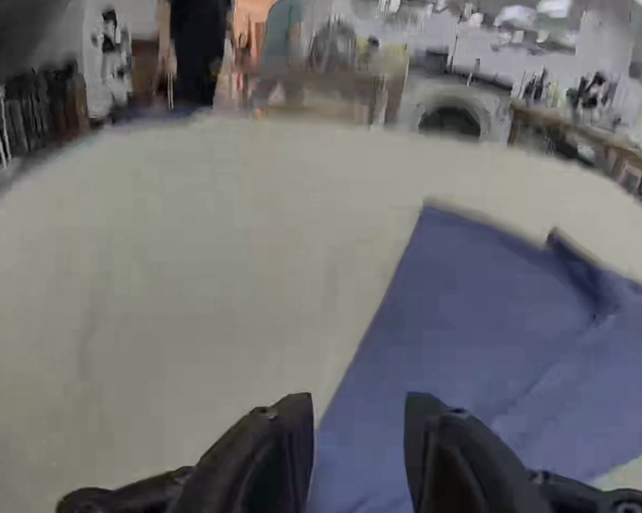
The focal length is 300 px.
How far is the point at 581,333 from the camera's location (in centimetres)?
25.4

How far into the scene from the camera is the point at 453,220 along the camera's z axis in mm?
410

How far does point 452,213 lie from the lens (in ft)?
1.40

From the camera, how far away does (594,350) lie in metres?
0.24

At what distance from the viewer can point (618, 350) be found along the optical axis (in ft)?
0.76

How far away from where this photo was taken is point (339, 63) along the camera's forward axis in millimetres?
1389

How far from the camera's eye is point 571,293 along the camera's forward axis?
30.4 cm
